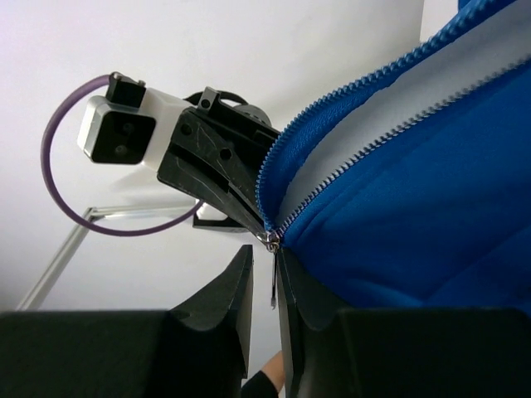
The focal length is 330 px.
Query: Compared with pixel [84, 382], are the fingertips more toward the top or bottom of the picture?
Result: Top.
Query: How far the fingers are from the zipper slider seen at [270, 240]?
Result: Approximately 1.6 cm.
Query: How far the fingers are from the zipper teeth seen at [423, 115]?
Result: Approximately 8.5 cm.
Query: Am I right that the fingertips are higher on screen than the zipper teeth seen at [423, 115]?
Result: No.
